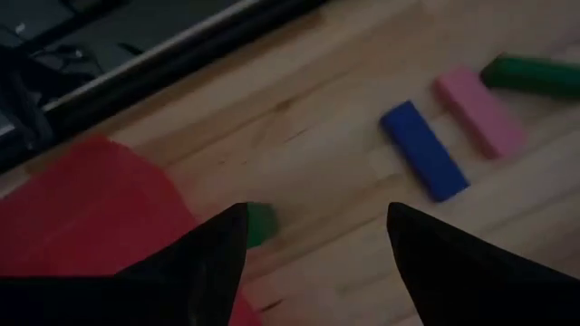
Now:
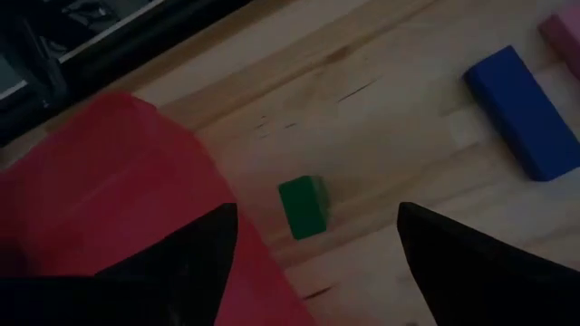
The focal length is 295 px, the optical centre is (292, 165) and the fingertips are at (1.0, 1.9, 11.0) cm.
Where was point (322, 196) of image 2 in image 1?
[271, 221]
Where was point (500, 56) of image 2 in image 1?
[402, 107]
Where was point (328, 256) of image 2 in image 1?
[278, 273]
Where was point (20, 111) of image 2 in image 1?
[4, 153]
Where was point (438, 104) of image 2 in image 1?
[362, 144]
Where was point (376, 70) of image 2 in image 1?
[314, 117]
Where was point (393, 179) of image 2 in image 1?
[330, 205]
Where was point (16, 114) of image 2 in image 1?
[0, 155]
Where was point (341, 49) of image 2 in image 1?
[286, 100]
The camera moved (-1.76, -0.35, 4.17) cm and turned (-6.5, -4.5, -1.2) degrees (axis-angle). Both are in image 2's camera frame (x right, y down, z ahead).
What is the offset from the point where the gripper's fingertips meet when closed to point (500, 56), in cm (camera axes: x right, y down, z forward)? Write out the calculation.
Match in image 1: (402, 107)
Lens distortion: small
With the camera's turn undone = (402, 107) rotated by (6.5, 4.5, 1.2) degrees = (435, 71)
Parallax in x = 435 − 500 = -65 px
Pixels from centre = 435 − 292 = 143 px
Depth = (focal length × move right − pixels from centre × move ahead) / parallax = (295 × (-1.76) − 143 × 4.17) / (-65) = (-519.2 − 596.31) / (-65) = -1115.51 / (-65) = 17.2 cm
Right of the camera ≈ 12.4 cm
Down from the camera ≈ -6.5 cm
Offset = (right, down, depth) − fingertips = (12.4, -6.5, 17.2) − (1.0, 1.9, 11.0) = (11.4, -8.4, 6.2) cm
Between the fingers? no
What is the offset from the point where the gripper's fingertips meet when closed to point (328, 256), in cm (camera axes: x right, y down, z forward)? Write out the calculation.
Match in image 1: (278, 273)
Lens distortion: small
With the camera's turn undone = (278, 273) rotated by (6.5, 4.5, 1.2) degrees = (299, 236)
Parallax in x = 299 − 328 = -29 px
Pixels from centre = 299 − 292 = 7 px
Depth = (focal length × move right − pixels from centre × move ahead) / parallax = (295 × (-1.76) − 7 × 4.17) / (-29) = (-519.2 − 29.19) / (-29) = -548.39 / (-29) = 18.9 cm
Right of the camera = (x − centre x) × depth / focal length = (328 − 292) × 18.9 / 295 = 2.3 cm
Down from the camera = (y − centre y) × depth / focal length = (256 − 165) × 18.9 / 295 = 5.8 cm
Offset = (right, down, depth) − fingertips = (2.3, 5.8, 18.9) − (1.0, 1.9, 11.0) = (1.3, 3.9, 7.9) cm
Between the fingers? no
